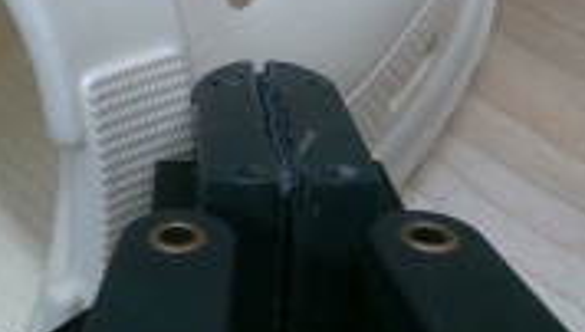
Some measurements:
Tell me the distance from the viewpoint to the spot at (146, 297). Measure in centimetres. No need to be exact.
6 centimetres
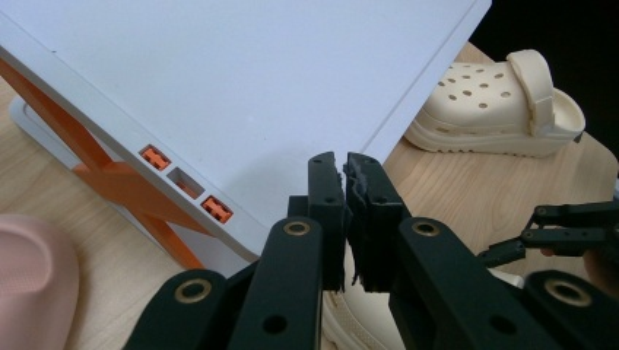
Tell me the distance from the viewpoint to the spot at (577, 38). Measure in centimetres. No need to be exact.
60 centimetres
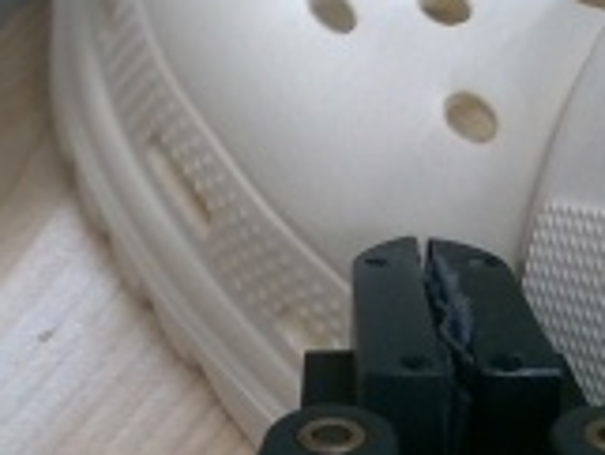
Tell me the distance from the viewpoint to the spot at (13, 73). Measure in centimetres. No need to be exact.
17 centimetres
